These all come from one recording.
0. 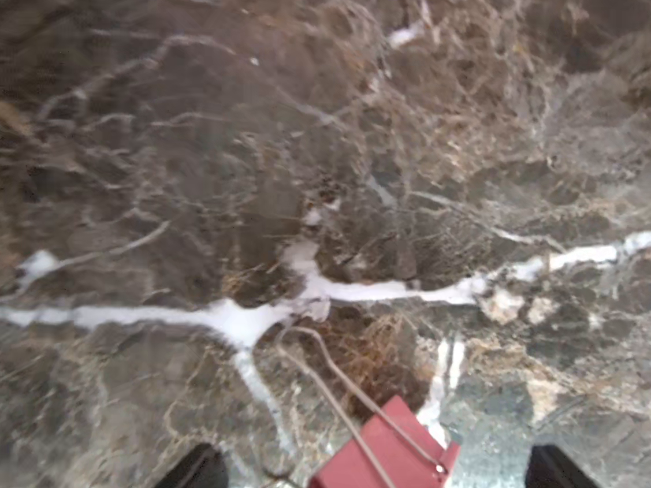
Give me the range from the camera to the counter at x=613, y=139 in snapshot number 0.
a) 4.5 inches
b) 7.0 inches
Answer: a
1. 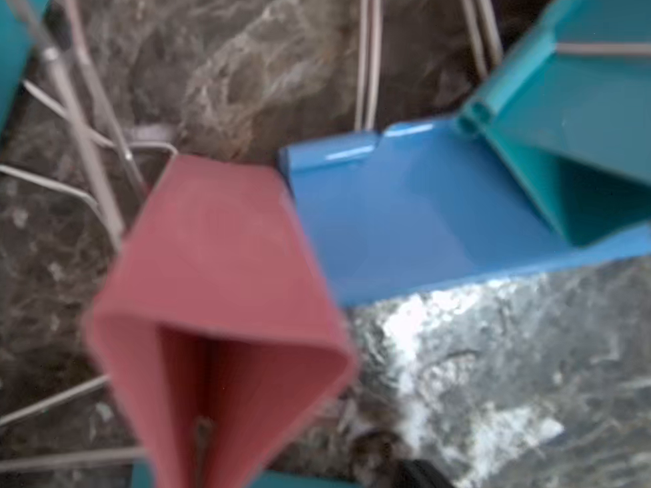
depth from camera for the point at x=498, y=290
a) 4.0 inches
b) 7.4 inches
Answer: a
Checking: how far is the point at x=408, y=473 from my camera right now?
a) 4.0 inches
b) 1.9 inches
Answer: a
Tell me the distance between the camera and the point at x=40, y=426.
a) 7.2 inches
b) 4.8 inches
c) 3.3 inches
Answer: c
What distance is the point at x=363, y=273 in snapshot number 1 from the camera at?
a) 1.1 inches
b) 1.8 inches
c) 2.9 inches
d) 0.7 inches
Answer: c
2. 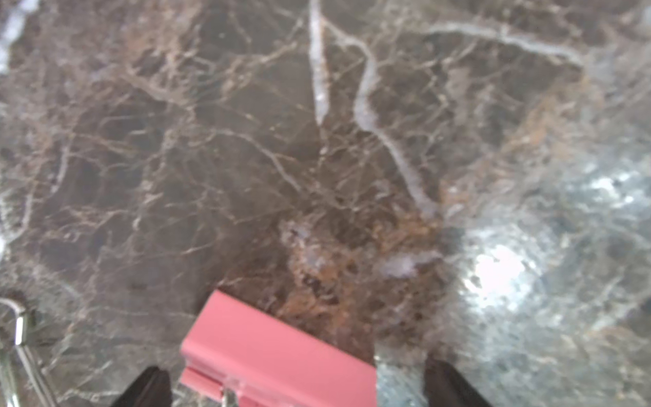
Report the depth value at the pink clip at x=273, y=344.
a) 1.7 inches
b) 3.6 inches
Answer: b
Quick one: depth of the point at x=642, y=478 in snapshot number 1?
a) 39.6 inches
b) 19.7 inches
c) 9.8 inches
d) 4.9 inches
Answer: d
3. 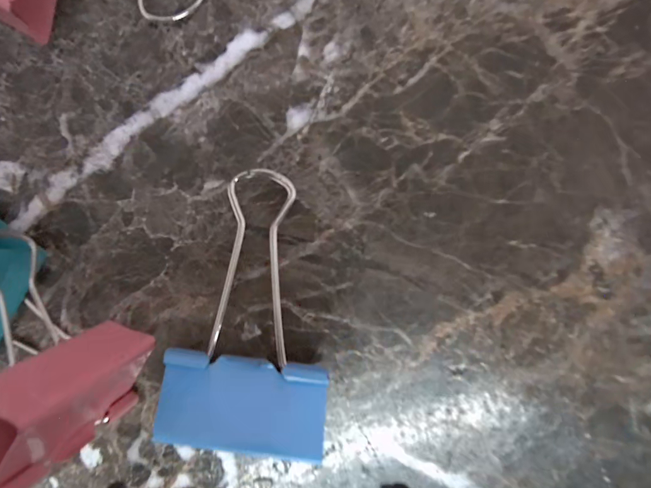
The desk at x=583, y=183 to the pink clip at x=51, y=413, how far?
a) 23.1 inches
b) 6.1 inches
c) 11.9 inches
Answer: b
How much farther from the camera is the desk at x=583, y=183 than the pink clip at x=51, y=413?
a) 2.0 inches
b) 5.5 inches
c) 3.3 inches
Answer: a
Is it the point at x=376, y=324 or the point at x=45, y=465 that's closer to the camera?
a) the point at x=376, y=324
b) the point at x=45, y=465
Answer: b
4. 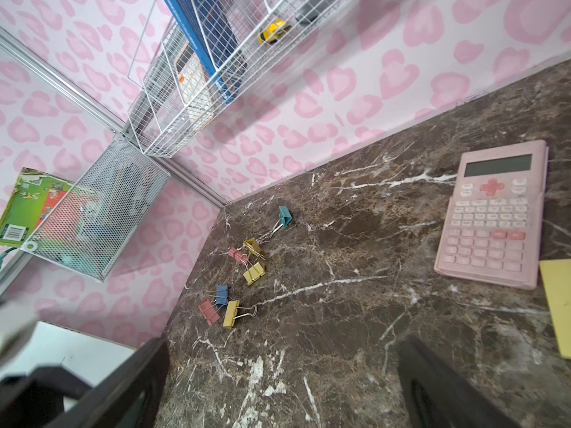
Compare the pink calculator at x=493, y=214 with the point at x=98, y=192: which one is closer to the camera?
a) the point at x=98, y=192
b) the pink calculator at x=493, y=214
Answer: b
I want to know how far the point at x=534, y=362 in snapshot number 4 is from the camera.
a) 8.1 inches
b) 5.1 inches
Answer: a
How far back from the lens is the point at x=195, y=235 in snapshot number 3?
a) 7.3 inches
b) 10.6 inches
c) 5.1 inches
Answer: c
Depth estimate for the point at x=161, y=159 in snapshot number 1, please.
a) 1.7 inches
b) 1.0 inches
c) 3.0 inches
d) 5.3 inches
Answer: c
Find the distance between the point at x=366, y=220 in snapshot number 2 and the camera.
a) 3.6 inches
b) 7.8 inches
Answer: a
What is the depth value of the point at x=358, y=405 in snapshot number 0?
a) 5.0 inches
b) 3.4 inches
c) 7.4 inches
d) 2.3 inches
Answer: a
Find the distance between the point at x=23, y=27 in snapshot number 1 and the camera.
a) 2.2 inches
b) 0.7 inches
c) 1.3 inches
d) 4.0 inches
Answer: a
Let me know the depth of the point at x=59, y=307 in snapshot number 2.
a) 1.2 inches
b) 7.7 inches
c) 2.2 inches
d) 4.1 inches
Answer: d
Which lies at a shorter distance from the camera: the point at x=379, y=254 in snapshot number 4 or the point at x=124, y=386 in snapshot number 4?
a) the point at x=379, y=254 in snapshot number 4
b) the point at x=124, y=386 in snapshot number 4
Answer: b
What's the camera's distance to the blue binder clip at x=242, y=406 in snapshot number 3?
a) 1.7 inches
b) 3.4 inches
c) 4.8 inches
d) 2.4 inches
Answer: c
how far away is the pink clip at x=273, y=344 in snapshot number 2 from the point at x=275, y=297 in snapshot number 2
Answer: 0.5 inches.
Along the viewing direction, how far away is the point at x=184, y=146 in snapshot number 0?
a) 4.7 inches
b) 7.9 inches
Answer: a
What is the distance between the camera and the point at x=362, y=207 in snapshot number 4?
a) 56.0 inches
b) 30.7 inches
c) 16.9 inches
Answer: c
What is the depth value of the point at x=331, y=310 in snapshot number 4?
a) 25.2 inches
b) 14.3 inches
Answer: b
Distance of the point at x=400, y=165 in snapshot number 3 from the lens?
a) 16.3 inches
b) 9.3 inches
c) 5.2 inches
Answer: c
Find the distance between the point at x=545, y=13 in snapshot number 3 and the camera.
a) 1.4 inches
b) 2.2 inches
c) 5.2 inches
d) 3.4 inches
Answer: c
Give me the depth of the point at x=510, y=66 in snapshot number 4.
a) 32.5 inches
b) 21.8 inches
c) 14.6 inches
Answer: c
